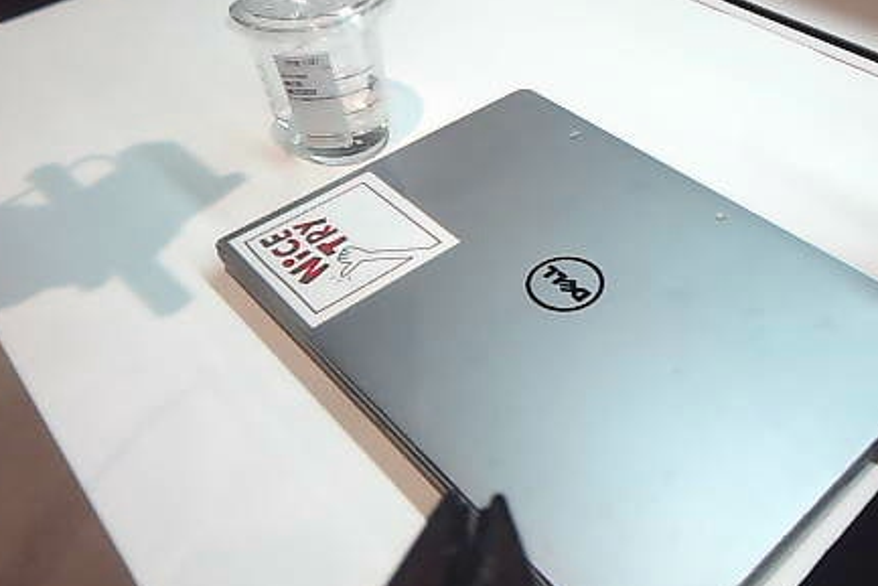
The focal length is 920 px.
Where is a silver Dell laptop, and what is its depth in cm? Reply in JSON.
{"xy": [591, 341], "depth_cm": 44.0}
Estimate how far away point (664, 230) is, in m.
0.50
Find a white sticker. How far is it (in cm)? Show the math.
Location: (339, 248)
Edges: (269, 285), (413, 205)
Span in the image = √((413 − 269)² + (285 − 205)²) = 165 px
Actual span ≈ 9.0 cm
Distance = focal length × actual span ÷ span in the image = 920 × 9.0 ÷ 165 = 50.2 cm
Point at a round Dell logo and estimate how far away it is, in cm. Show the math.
Location: (564, 284)
Edges: (526, 284), (603, 284)
Span in the image = 603 − 526 = 77 px
Actual span ≈ 3.9 cm
Distance = focal length × actual span ÷ span in the image = 920 × 3.9 ÷ 77 = 46.6 cm
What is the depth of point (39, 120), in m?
0.64
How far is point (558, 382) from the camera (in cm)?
42.0
